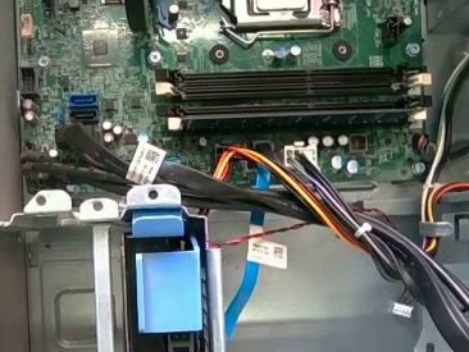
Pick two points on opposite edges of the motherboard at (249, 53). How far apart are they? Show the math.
Actual span ≈ 24.2 cm
Edge pixels: (19, 53), (422, 53)
Span in the image = 422 - 19 = 403 px
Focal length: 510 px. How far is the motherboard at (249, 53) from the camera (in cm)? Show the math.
Distance from the camera = focal length · actual span / span in the image = 510 · 24.2 / 403 = 30.6 cm
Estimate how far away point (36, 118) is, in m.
0.296
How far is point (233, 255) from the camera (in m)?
0.326
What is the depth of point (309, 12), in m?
0.300
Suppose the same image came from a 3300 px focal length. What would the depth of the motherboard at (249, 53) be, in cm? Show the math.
Distance from the camera = focal length · actual span / span in the image = 3300 · 24.2 / 403 = 198.2 cm
